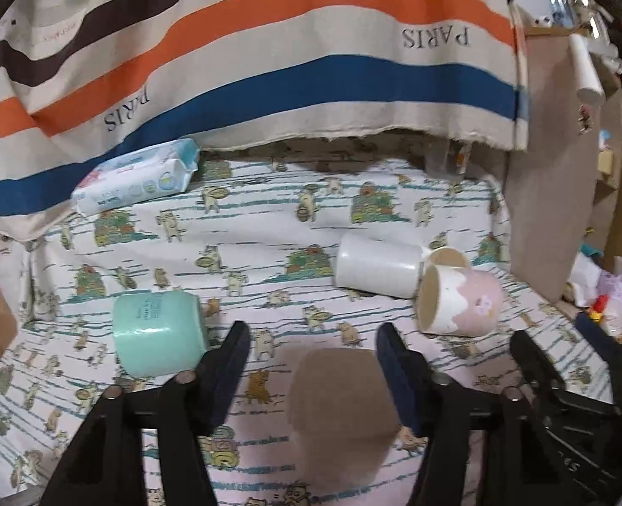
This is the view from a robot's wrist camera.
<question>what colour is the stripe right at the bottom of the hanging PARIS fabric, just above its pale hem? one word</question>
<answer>Blue</answer>
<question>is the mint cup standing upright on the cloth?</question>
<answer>No, it's lying on its side</answer>
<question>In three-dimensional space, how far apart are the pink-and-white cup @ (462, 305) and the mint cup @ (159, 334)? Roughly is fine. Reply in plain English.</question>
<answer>The real-world distance between the pink-and-white cup @ (462, 305) and the mint cup @ (159, 334) is approximately 31cm.</answer>
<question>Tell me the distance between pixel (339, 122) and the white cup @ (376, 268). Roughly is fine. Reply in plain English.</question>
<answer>The white cup @ (376, 268) lies at a distance from pixel (339, 122) of about 19cm.</answer>
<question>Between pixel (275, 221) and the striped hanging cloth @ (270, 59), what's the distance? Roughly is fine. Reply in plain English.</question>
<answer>From pixel (275, 221) to the striped hanging cloth @ (270, 59) it is 23cm.</answer>
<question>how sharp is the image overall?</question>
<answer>Somewhat soft, low detail</answer>
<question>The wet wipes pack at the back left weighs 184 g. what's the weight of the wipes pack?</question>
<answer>184 g</answer>
